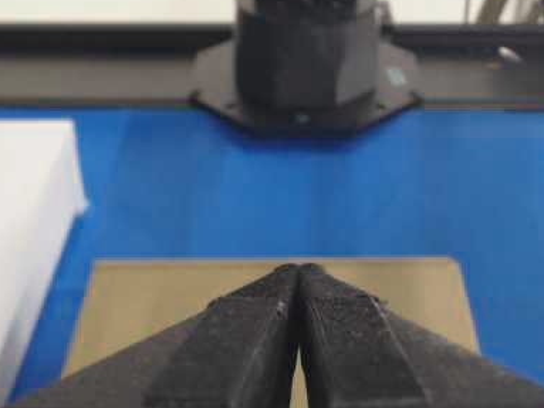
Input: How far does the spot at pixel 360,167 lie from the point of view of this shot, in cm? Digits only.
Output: 75.2
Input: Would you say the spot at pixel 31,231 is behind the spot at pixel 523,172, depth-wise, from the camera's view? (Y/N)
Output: N.
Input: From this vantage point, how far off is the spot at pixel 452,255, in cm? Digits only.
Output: 64.0
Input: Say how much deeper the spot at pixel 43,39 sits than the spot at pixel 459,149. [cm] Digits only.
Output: 21.5
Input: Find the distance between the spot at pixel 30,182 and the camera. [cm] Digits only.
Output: 61.4
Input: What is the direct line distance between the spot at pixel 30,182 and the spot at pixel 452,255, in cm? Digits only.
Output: 29.5
